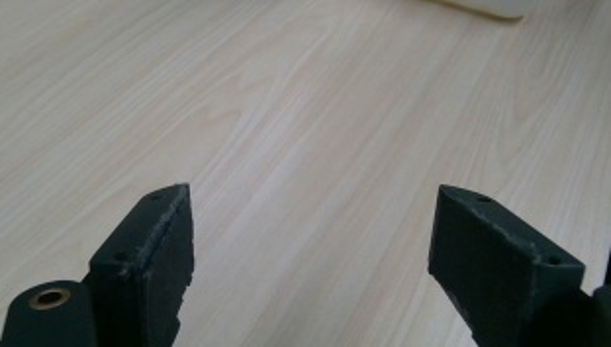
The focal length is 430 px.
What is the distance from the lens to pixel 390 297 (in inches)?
8.78

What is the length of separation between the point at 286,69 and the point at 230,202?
12.3 cm

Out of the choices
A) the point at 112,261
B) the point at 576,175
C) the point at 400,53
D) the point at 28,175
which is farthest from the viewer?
the point at 400,53

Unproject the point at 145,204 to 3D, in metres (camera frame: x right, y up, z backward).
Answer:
(-0.034, -0.007, -0.089)

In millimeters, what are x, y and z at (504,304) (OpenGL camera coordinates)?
(36, -24, -80)

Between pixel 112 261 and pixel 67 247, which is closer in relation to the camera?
pixel 112 261

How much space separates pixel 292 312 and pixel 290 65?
0.621 feet

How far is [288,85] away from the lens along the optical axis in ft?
1.03

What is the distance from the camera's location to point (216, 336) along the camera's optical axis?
0.674 feet

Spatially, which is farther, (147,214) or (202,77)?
(202,77)

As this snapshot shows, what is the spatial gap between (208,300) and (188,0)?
27.3 cm

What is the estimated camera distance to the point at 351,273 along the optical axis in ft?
0.75

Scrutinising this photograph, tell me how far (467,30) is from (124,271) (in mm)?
361

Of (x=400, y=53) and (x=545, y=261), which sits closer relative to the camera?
(x=545, y=261)

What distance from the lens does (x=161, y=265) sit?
7.5 cm

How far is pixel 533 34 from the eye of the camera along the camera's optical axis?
1.187 ft

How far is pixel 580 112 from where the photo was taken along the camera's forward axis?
0.31 metres

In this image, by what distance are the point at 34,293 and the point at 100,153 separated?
0.22 meters

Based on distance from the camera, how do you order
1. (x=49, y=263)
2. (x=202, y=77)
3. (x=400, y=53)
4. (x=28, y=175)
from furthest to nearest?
(x=400, y=53) > (x=202, y=77) > (x=28, y=175) > (x=49, y=263)

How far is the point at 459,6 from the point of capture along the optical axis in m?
0.38

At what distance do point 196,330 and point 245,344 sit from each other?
0.084ft

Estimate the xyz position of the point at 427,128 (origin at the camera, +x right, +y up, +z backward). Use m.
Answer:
(0.082, 0.030, -0.295)

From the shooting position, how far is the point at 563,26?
36.9 cm
